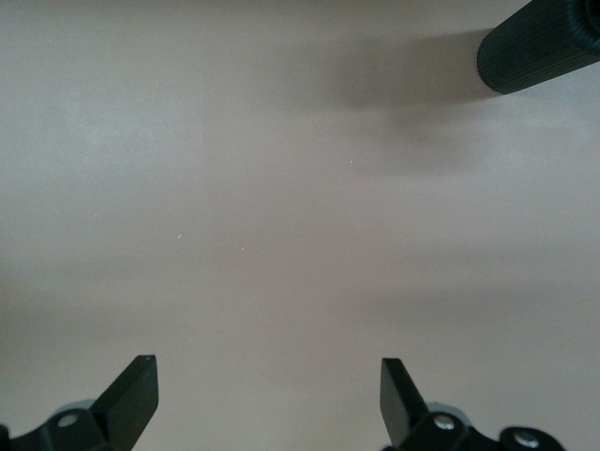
**Compute the depth of the black cylinder near (543, 42) in camera coordinates. Give it in inches. Leave out the unit.**
16

**Are the camera and the point at (169, 276) separated by more than 50 inches? (yes/no)**
no

**camera to the point at (384, 266) distance pls
Give it in inches. Leave out the unit.**
23

**Is the point at (191, 33) nearer than 10 inches to the camera or not? (yes/no)**
no

**What's the distance to the point at (430, 373) from the camera position (inches)? Leave out the unit.**
24

**Let me know the depth of the point at (509, 332). Give it in inches. Leave out the unit.**
24

